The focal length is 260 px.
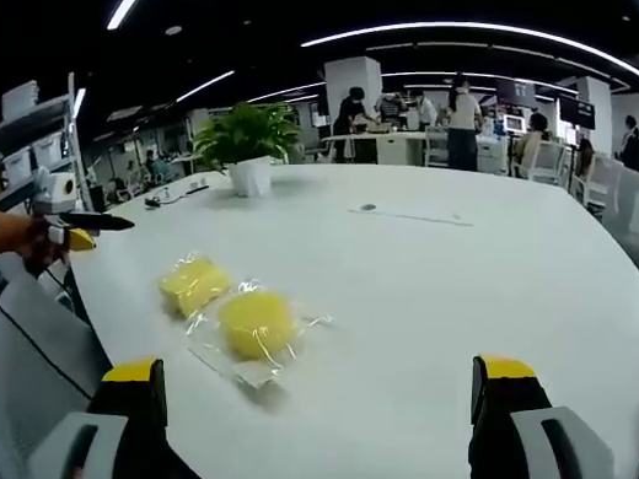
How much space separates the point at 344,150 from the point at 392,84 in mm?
3004

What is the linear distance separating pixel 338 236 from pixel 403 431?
371 mm

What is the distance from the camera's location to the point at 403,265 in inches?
14.56

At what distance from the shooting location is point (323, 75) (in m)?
4.90

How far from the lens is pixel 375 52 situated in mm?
4215

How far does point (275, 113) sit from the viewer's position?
31.30 inches

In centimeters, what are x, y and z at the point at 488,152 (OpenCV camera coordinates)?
(188.5, -98.7, 233.9)

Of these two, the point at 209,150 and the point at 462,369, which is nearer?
the point at 462,369

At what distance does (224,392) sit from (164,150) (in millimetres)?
6869

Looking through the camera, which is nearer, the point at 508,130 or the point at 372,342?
the point at 372,342

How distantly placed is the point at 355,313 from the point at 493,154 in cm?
298.2

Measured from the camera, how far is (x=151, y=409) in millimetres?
60

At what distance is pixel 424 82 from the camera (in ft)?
16.32

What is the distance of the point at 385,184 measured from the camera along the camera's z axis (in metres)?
0.80

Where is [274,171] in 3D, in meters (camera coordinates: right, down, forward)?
(-0.230, -0.353, 1.293)

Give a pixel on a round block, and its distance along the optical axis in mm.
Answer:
(254, 323), 241 mm

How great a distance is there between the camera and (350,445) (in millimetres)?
149

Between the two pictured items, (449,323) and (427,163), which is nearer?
(449,323)
